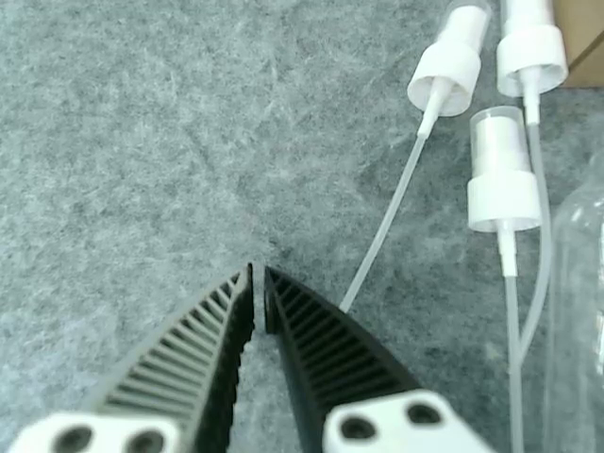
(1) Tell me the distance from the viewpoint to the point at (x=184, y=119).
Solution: 6.6 inches
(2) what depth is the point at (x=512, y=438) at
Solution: 5.3 inches
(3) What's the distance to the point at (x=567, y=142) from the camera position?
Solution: 6.1 inches
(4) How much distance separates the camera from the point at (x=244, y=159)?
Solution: 6.4 inches
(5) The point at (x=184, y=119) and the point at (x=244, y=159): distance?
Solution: 1.2 inches
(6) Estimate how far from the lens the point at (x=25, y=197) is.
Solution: 6.5 inches
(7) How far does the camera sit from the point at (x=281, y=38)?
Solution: 6.7 inches
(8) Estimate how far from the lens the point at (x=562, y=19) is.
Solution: 6.2 inches
